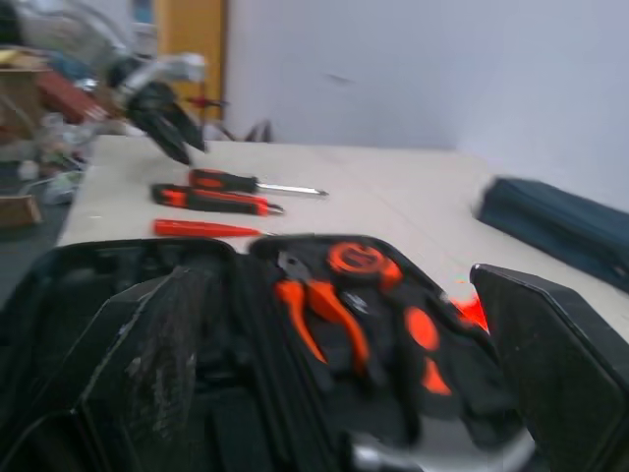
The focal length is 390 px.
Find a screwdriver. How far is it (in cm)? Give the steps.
Pixel: (208, 179)
Edge pixels: (188, 177), (324, 191)
Size in the image = sqrt((324 - 188)^2 + (191 - 177)^2) = 137 px
True size ≈ 18.3 cm
Distance from the camera = focal length * true size / size in the image = 390 * 18.3 / 137 = 52.1 cm
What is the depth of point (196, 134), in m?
0.525
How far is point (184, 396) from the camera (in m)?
0.078
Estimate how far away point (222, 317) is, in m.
0.263
